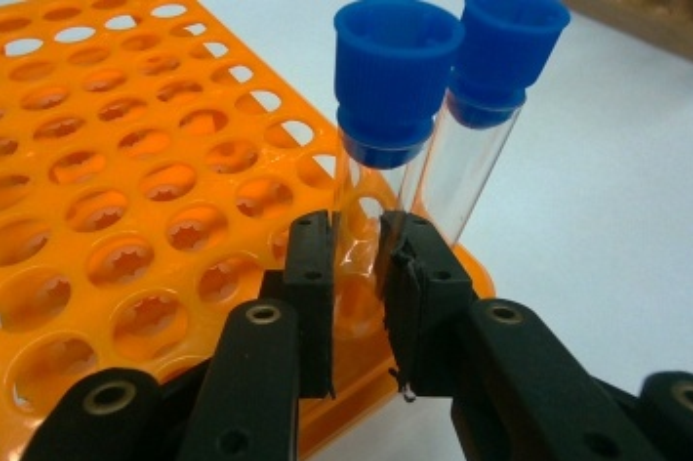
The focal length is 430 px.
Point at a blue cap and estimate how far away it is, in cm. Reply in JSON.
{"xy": [399, 34], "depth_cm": 4.9}
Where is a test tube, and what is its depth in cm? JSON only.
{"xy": [512, 26], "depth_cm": 6.1}
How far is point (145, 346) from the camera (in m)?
0.103
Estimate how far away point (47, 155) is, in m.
0.141
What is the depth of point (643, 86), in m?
0.264
